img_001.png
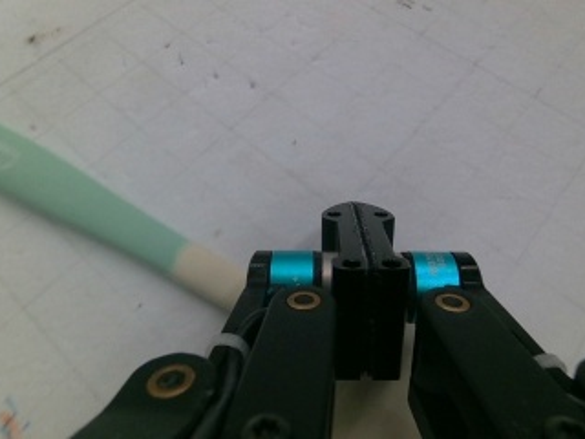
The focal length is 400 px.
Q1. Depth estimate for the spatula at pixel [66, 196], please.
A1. 12.7cm

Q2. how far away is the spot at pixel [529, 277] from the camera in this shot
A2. 10.7cm

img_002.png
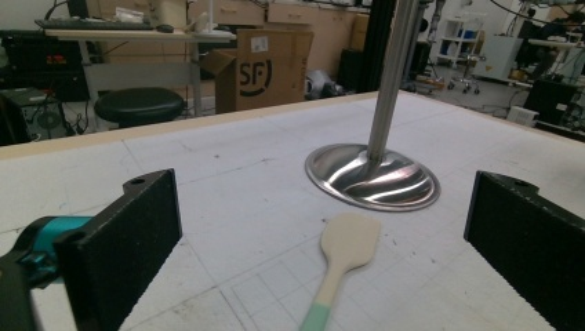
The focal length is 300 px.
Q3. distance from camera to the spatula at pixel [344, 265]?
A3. 21.5cm

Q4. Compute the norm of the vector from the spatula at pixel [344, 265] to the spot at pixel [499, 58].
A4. 572.8cm

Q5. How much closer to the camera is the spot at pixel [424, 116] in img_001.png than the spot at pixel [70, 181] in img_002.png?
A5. 14.3cm

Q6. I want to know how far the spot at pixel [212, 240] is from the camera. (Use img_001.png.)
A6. 11.8cm

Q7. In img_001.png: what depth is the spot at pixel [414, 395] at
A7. 7.4cm

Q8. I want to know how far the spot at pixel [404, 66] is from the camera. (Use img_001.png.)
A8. 14.3cm

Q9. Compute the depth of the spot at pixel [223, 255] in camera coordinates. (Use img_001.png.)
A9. 11.6cm

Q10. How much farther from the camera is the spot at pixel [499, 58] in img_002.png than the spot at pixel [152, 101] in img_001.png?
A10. 449.1cm

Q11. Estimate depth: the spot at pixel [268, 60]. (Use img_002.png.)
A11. 175.0cm

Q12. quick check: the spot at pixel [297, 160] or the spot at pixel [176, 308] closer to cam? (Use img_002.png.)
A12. the spot at pixel [176, 308]

